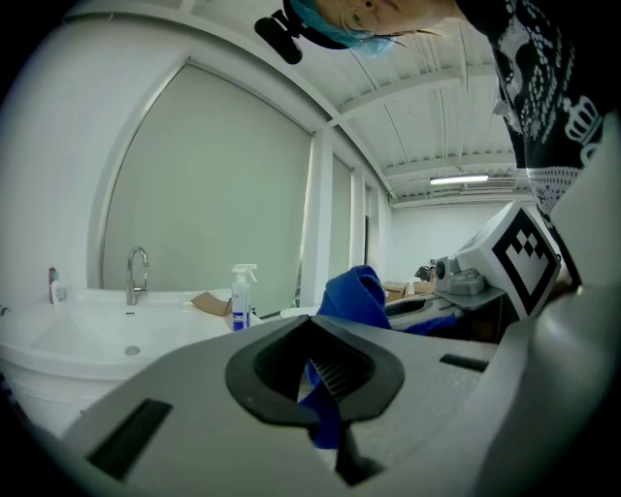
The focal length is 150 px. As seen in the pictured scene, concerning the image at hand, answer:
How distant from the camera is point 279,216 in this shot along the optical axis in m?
1.282

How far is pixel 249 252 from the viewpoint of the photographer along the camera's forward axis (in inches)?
42.37

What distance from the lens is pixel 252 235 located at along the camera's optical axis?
1.090 meters

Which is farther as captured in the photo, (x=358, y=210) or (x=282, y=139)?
(x=358, y=210)

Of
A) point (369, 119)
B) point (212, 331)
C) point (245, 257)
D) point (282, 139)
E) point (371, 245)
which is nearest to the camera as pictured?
point (212, 331)

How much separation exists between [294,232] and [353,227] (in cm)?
121.0

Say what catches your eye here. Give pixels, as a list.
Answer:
- cloth (326, 416)
- sink (97, 330)

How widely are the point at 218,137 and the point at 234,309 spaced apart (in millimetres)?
1133

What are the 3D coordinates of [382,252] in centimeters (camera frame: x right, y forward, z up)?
(158.3, 289.0, -15.6)

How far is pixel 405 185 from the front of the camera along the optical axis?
2815 millimetres

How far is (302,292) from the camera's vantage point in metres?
1.472

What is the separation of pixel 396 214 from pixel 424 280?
194.7 centimetres

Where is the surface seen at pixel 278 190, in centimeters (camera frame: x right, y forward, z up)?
(-25.8, 125.6, 49.3)

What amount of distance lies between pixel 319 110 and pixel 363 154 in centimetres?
108.3

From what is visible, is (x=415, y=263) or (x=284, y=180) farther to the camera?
(x=415, y=263)

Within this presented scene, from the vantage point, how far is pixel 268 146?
1.137 meters

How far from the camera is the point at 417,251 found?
2.974 meters

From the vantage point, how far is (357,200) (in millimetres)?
2244
